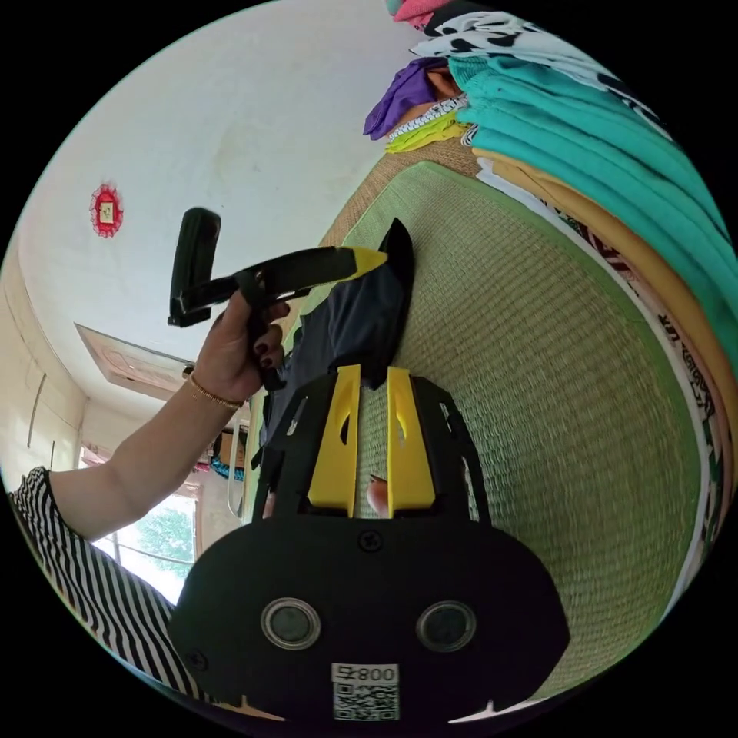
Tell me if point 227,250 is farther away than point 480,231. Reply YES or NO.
YES
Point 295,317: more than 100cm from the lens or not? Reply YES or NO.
NO
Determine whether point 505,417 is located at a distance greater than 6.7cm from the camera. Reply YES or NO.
YES
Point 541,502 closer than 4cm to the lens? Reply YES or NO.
NO
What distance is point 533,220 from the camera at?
10.3cm
